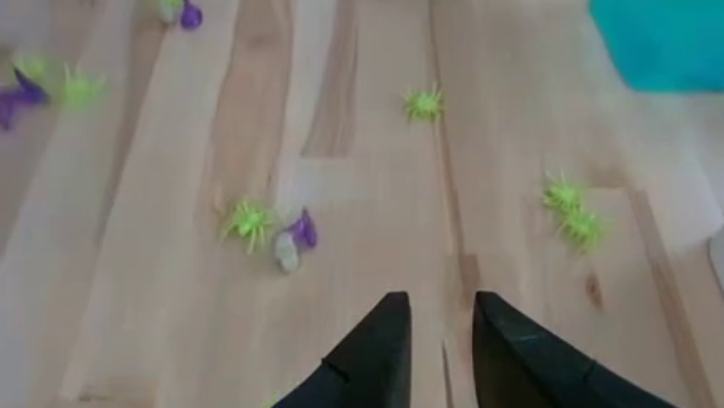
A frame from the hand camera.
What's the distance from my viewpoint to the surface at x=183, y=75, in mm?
The surface at x=183, y=75 sits about 359 mm away.
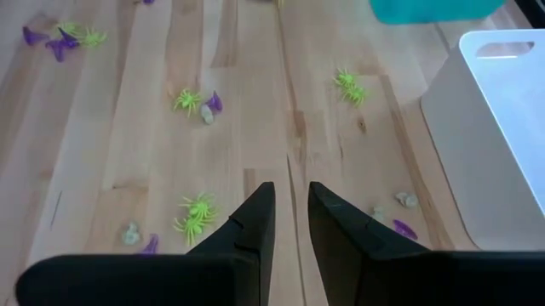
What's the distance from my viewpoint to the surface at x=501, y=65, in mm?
The surface at x=501, y=65 sits about 281 mm away.
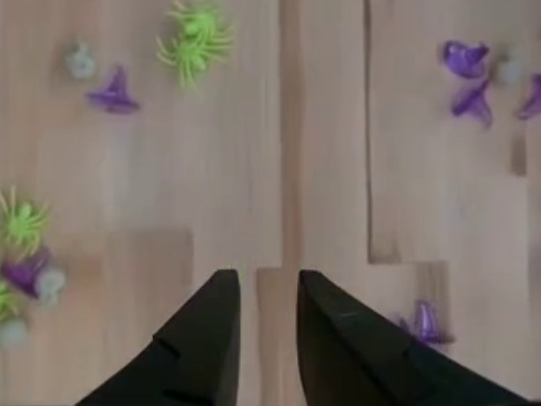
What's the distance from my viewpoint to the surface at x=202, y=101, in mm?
The surface at x=202, y=101 sits about 255 mm away.
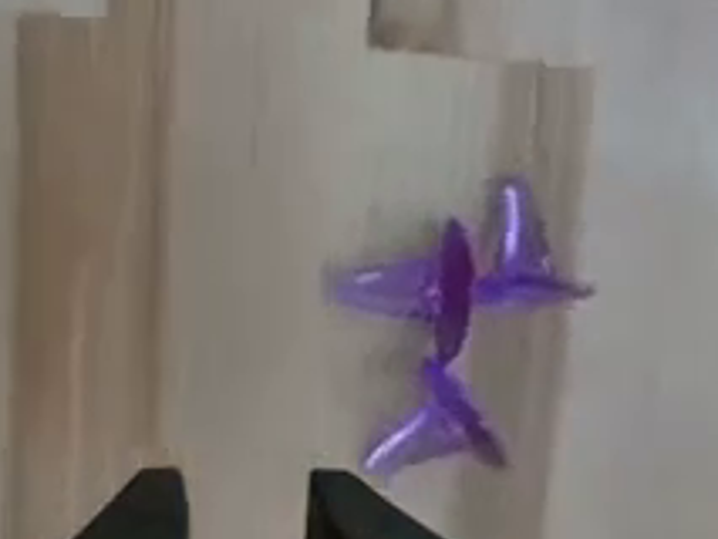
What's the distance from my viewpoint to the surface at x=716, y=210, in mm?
The surface at x=716, y=210 sits about 216 mm away.
